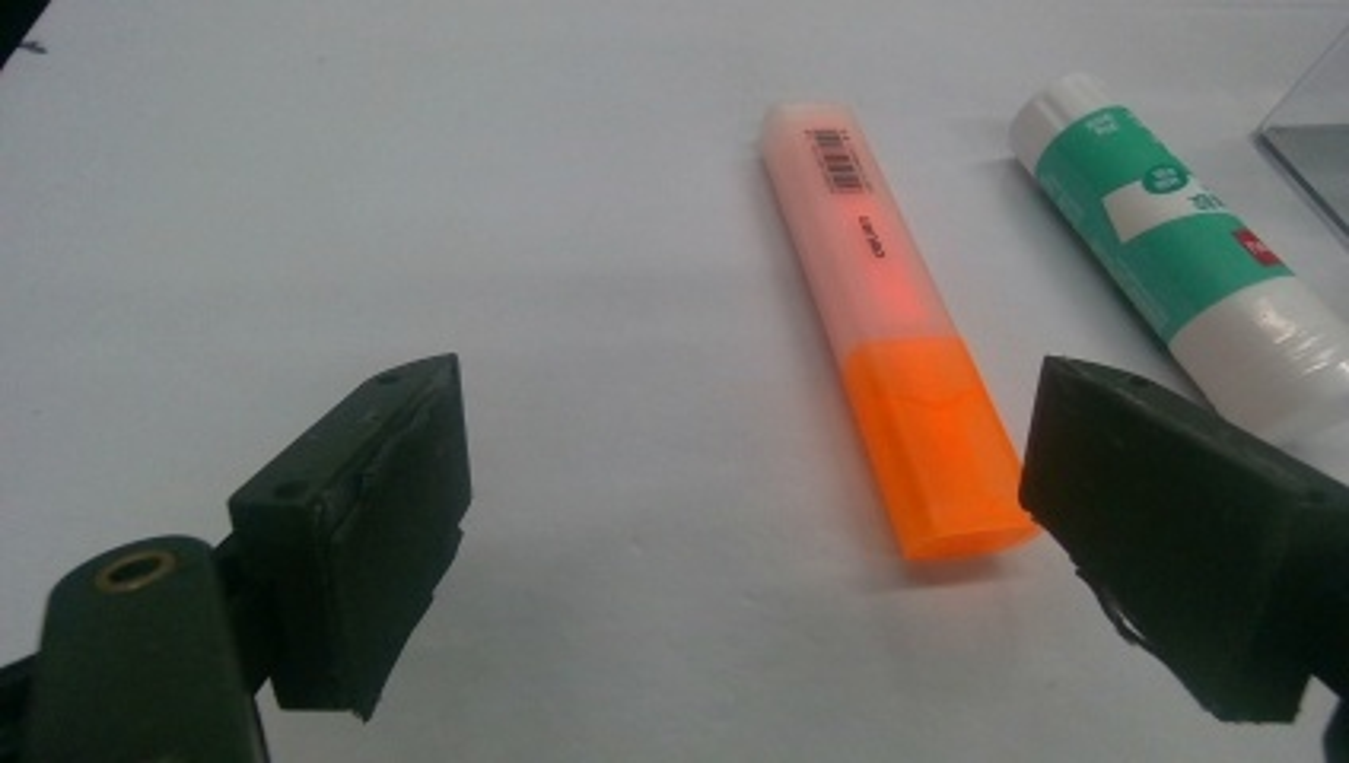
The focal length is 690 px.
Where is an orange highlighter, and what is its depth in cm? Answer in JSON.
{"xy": [933, 437], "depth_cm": 12.2}
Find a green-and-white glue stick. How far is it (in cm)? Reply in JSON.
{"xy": [1248, 329], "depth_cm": 13.5}
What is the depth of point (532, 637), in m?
0.113
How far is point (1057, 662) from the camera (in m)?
0.117
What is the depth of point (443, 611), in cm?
11.4
